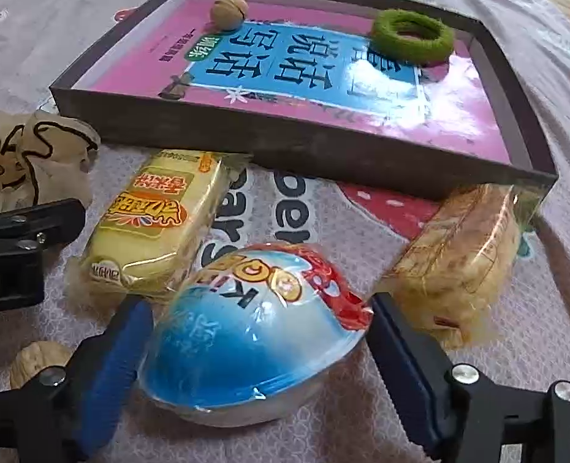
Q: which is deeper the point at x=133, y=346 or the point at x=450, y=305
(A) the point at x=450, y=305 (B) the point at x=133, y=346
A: (A)
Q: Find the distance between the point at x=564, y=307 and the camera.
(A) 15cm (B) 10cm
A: (A)
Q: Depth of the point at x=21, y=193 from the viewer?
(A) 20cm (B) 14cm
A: (B)
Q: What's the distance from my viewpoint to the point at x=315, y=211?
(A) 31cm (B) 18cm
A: (B)
